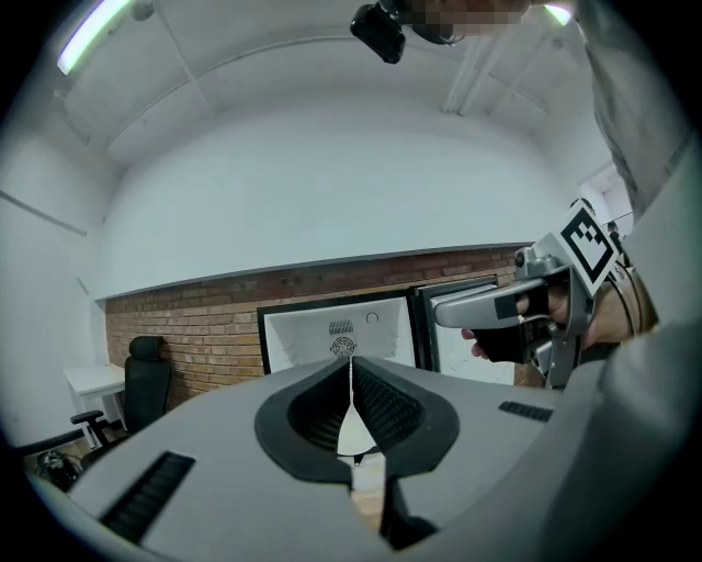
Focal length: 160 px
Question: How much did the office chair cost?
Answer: The photo doesn't show what the chair cost, so I can't tell.

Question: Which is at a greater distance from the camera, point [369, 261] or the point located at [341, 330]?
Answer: Point [369, 261]

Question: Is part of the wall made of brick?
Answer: Yes, the lower part of the wall is brick.

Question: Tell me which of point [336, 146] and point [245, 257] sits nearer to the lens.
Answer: Point [245, 257]

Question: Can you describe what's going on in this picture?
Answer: A wide fisheye view looks out over a grey gripper with black ridged jaws, in a room with white upper walls and a brick lower section. A hand on the right holds another grey device with a black-and-white square marker on it. Ahead is an open white compartment with a dark frame, and a desk and chair stand off to the left.

